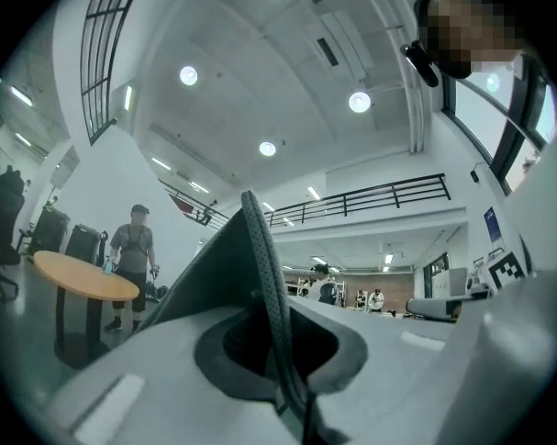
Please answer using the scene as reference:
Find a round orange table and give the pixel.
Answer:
[85,274]

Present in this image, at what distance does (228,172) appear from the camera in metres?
6.07

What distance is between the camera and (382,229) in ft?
7.99

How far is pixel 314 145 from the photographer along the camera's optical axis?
4.50 meters

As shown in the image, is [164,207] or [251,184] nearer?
[164,207]

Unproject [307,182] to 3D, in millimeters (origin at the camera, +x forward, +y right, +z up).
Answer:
(5291, 1155, 1591)

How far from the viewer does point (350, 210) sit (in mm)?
3221

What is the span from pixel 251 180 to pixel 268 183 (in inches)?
42.89

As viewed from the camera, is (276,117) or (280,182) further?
(280,182)

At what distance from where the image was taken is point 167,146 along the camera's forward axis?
469.7cm

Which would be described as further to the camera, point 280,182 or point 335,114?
point 280,182

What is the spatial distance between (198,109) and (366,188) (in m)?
5.70

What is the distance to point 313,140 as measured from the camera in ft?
14.26

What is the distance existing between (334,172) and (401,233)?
103.12 inches

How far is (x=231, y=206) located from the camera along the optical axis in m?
7.08

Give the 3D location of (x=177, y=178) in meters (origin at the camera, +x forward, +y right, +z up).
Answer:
(6.193, -5.326, 2.391)

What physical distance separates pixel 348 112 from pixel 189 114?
517.0cm

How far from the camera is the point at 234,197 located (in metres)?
6.87
